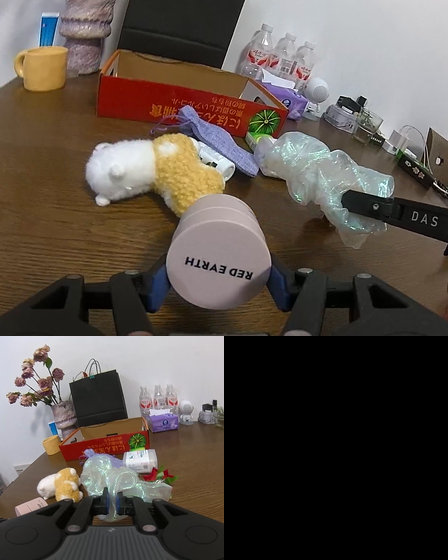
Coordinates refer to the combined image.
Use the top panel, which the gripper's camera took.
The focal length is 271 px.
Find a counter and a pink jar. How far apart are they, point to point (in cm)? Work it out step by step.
Counter: pixel (5, 203), depth ≈ 19.8 cm
Pink jar: pixel (218, 257), depth ≈ 12.2 cm
Offset in the image plane ≈ 20.4 cm
Depth offset = 19.8 - 12.2 = 7.6 cm
Distance = √(offset in the image plane² + depth offset²) = √(20.4² + 7.6²) = 21.8 cm
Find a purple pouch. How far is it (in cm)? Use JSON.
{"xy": [218, 141], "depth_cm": 34.4}
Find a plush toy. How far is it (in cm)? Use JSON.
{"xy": [149, 170], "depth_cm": 24.2}
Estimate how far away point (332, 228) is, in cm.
32.8
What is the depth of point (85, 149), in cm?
30.6
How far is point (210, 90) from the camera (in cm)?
61.7
